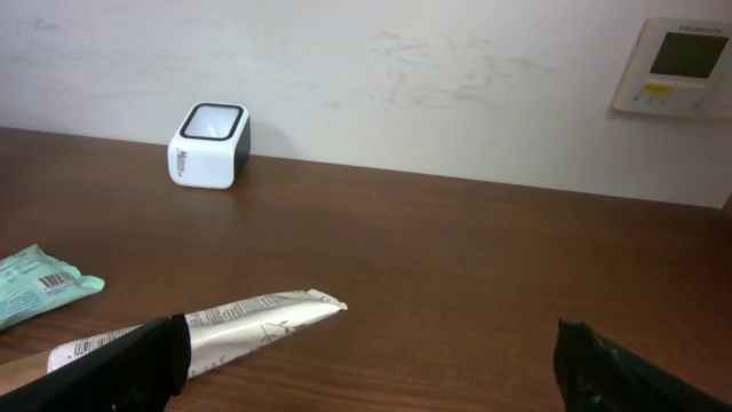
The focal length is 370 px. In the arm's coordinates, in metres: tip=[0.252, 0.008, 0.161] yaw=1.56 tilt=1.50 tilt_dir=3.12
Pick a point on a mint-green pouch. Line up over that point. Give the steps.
Mint-green pouch: at (44, 284)
Where the gripper would land: below the picture
Error right in the picture ≈ -0.252 m
Error up in the picture ≈ 0.164 m
Picture right, in the arm's axes = (cos(yaw), sin(yaw)) = (cos(1.56), sin(1.56)) = (0.011, 1.000)
Picture up, in the arm's axes = (-sin(yaw), cos(yaw)) = (-1.000, 0.011)
Move = error right × picture right + error up × picture up = -0.252 × (0.011, 1.000) + 0.164 × (-1.000, 0.011) = (-0.167, -0.250) m
New position = tip + move = (0.252, 0.008) + (-0.167, -0.250) = (0.085, -0.242) m
Distance to move = √((-0.167)² + (-0.250)²) = 0.301 m
Lined up before the move (within 0.02 m)? 0.301 ≥ 0.02, so no
